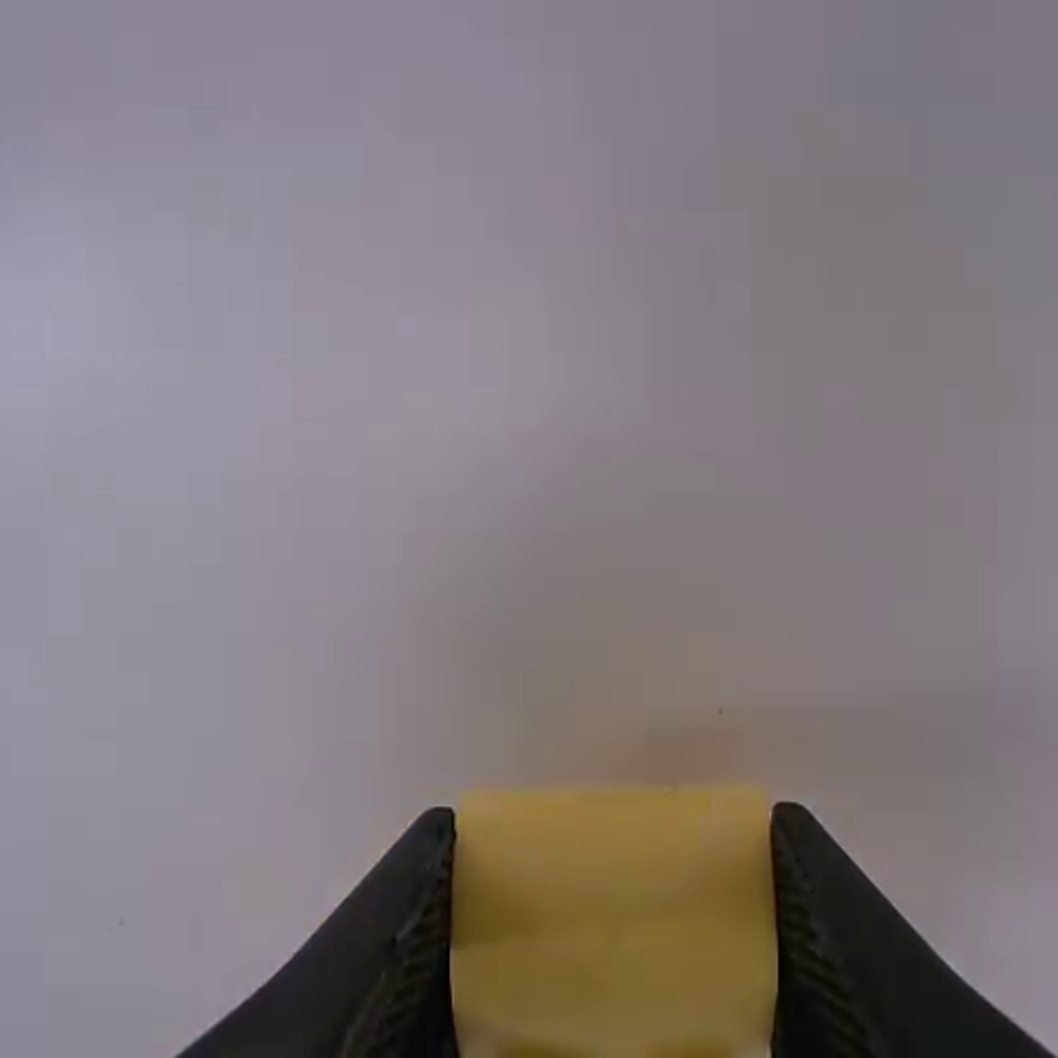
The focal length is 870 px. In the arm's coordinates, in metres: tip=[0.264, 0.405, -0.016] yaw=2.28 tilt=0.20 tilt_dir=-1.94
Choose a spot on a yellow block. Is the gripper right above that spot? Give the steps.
Yellow block: at (611, 929)
Spot straight below the gripper: (619, 856)
Gap right in the image ≈ 0.001 m
Gap up in the image ≈ 0.001 m
Image right, in the arm's axes = (cos(yaw), sin(yaw)) = (cos(2.28), sin(2.28)) = (-0.651, 0.759)
Image up, in the arm's axes = (-sin(yaw), cos(yaw)) = (-0.759, -0.651)
Move = gap right * image right + gap up * image up = 0.001 * (-0.651, 0.759) + 0.001 * (-0.759, -0.651) = (-0.001, 0.000) m
Target = tip + move = (0.264, 0.405) + (-0.001, 0.000) = (0.263, 0.405) m
Distance to move = sqrt((-0.001)^2 + 0.000^2) = 0.001 m
Lined up (within 0.02 m)? 0.001 < 0.02, so yes
